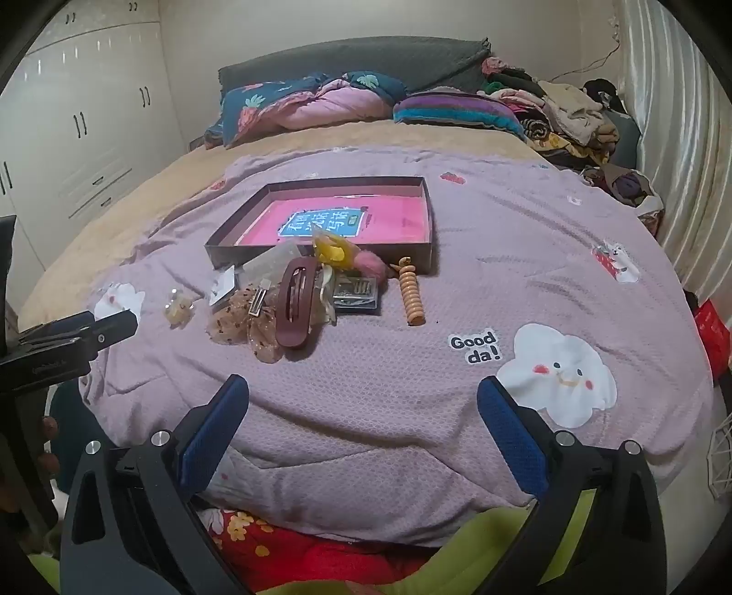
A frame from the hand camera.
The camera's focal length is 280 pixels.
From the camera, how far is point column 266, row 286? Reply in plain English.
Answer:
Point column 266, row 286 is at a depth of 28.0 centimeters.
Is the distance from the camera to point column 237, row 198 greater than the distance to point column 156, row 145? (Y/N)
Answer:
N.
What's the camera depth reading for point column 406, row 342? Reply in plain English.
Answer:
Point column 406, row 342 has a depth from the camera of 25.2 centimeters.
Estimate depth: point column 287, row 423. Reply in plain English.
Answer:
Point column 287, row 423 appears at a camera distance of 21.4 centimeters.
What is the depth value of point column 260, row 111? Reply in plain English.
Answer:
Point column 260, row 111 lies at roughly 109.2 centimeters from the camera.
